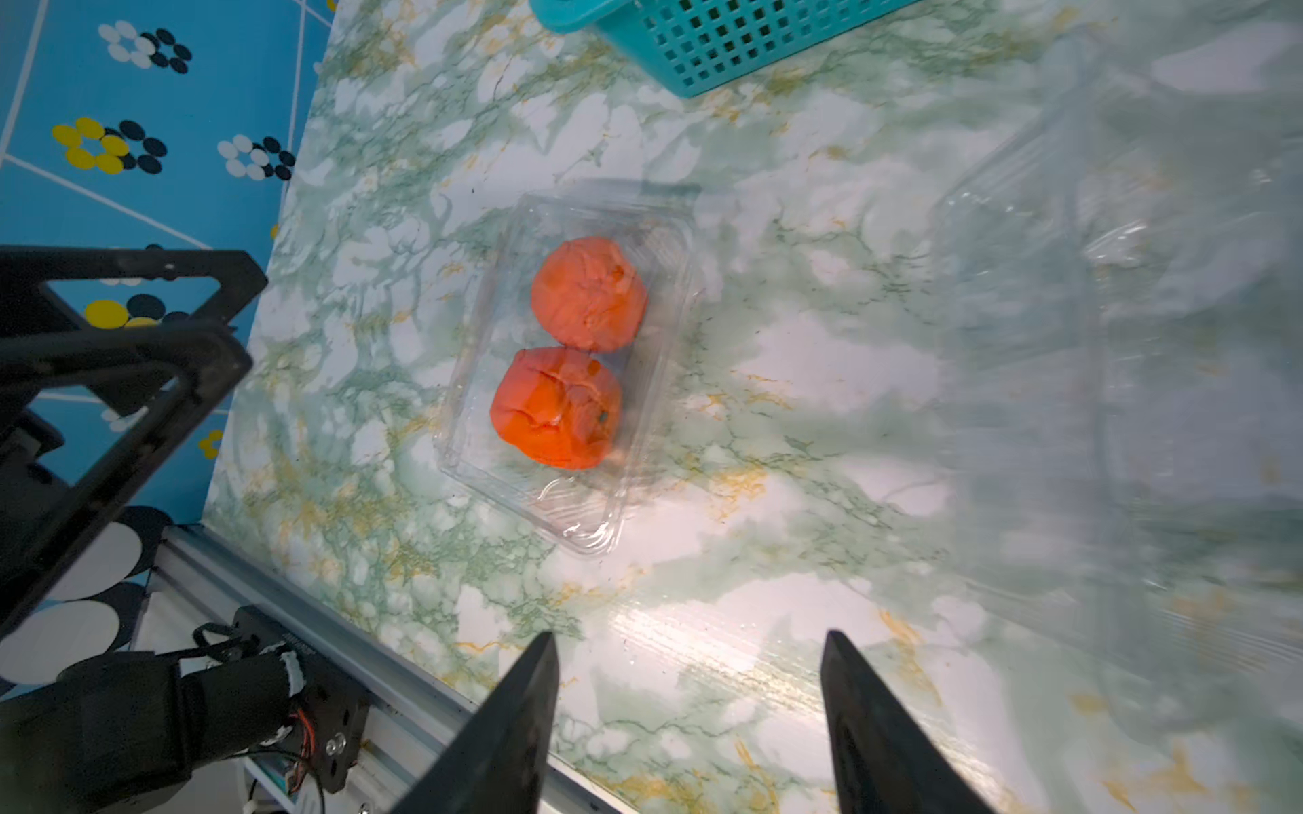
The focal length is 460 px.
Comparing the container at pixel [567, 501] and the orange at pixel [554, 411], the physically smaller object is the orange.
The teal basket at pixel [699, 43] reaches the container at pixel [567, 501] after moving, by the camera's directions, 3.3 in left, 10.0 in down and 1.6 in forward.
Toward the teal basket at pixel [699, 43], the orange at pixel [554, 411] needs a camera-frame move of 3.1 in right, 7.7 in up and 0.5 in forward.
